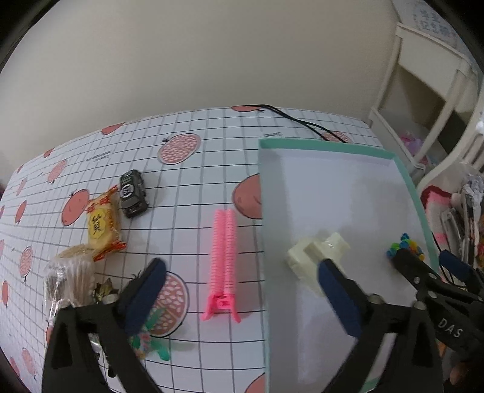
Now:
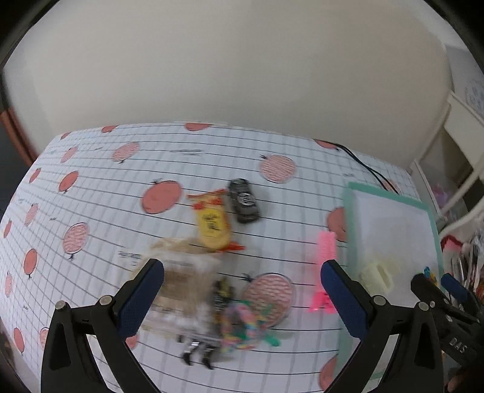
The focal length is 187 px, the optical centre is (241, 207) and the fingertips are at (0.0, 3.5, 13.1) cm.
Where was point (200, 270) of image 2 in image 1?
[72, 272]
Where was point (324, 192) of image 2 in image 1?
[233, 161]
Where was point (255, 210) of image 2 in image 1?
[136, 201]
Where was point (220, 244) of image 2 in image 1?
[104, 244]
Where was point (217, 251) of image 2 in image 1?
[106, 253]
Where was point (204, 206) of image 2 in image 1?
[94, 208]
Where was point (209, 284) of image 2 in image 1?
[86, 287]
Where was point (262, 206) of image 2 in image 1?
[153, 194]
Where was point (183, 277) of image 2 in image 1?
[62, 282]
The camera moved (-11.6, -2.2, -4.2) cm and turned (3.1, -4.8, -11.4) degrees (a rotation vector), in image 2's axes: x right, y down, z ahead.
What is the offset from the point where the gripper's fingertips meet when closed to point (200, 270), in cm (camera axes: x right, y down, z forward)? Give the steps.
Same point in image 1: (72, 272)
Lens distortion: too large to triangulate
Estimated depth ≈ 17.2 cm
Right of the camera ≈ -4.0 cm
Down from the camera ≈ 6.2 cm
Offset = (right, down, depth) - fingertips = (-4.0, 6.2, 17.2) - (0.0, 3.5, 13.1) = (-4.0, 2.7, 4.1) cm
Is that point where the fingertips would close? no
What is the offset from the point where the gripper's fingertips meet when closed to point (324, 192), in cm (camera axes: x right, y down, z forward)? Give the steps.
Same point in image 1: (233, 161)
Lens distortion: too large to triangulate
Estimated depth ≈ 28.5 cm
Right of the camera ≈ 13.5 cm
Down from the camera ≈ -2.4 cm
Offset = (right, down, depth) - fingertips = (13.5, -2.4, 28.5) - (0.0, 3.5, 13.1) = (13.5, -5.9, 15.4) cm
Is that point where the fingertips would close? no
